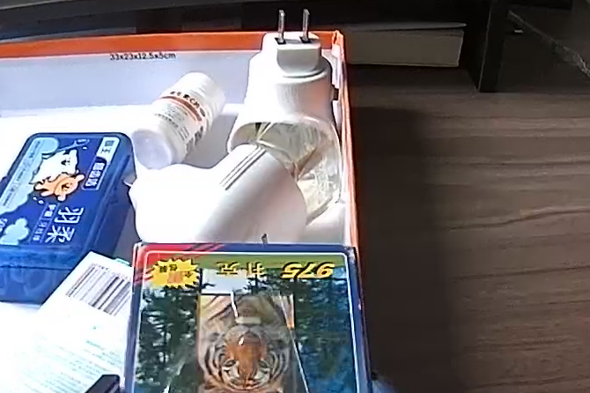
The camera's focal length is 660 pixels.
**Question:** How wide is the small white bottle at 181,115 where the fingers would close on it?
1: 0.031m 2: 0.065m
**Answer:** 1: 0.031m

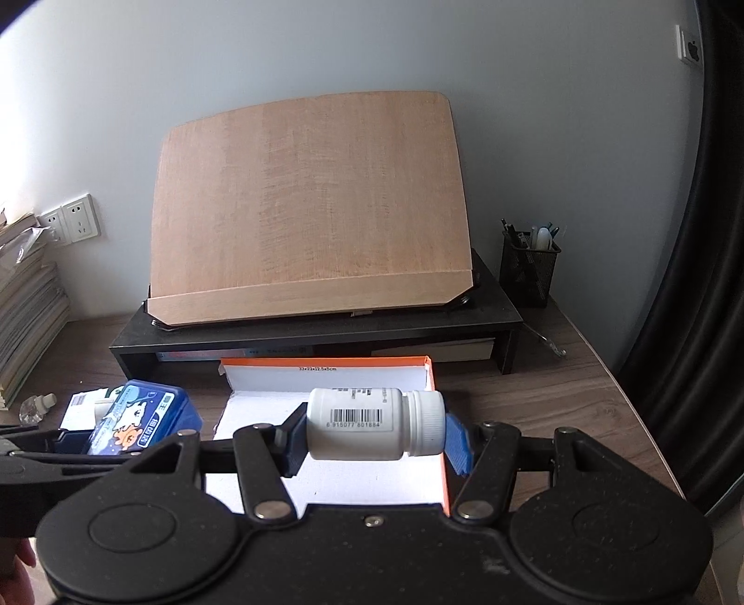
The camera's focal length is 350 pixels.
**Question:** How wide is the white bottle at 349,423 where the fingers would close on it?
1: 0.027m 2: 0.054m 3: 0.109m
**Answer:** 1: 0.027m

